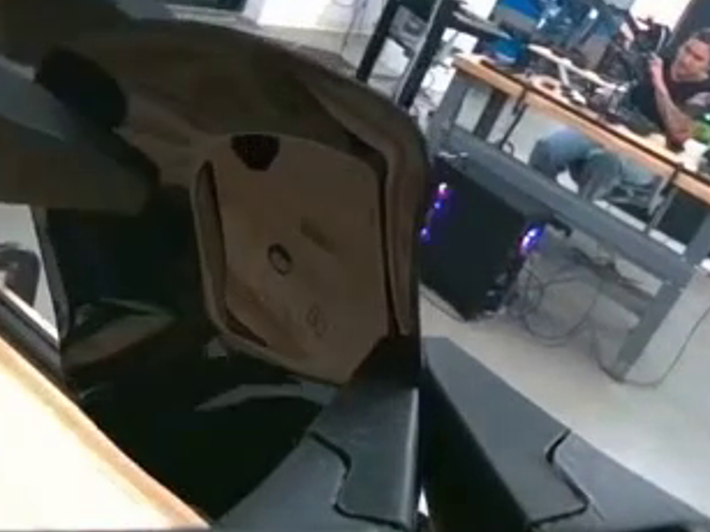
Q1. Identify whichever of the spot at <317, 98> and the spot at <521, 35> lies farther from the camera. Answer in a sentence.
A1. The spot at <521, 35> sits farther back.

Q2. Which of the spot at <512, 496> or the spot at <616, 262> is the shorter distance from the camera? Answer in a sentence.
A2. The nearer one is the spot at <512, 496>.

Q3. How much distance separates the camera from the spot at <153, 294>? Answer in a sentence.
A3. I'd say 14 cm.

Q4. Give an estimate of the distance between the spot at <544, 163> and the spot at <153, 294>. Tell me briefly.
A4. About 342 cm.

